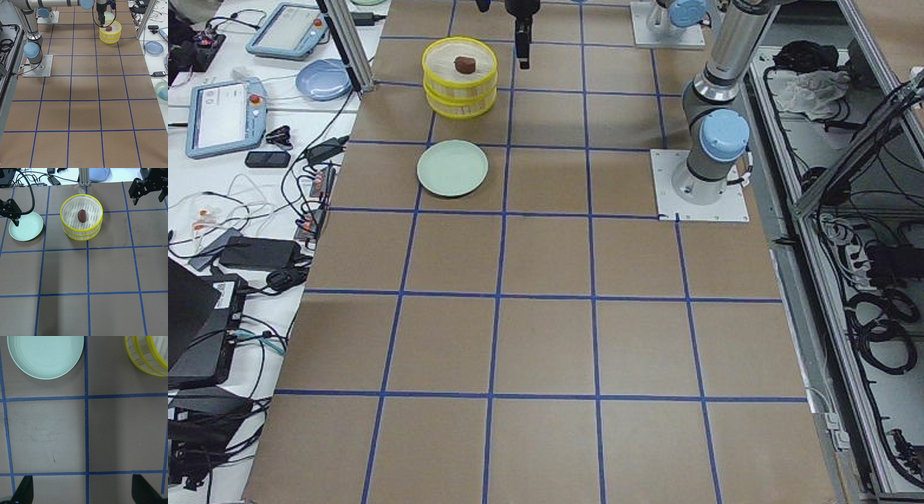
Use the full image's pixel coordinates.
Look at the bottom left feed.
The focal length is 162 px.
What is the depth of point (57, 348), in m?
0.440
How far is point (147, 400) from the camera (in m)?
0.465
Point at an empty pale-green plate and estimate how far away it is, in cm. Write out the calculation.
Location: (45, 353)
Edge pixels: (12, 357), (79, 357)
Size in the image = 79 − 12 = 67 px
Real size ≈ 17.9 cm
Depth = focal length × real size / size in the image = 162 × 17.9 / 67 = 43.3 cm
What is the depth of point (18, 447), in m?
0.503
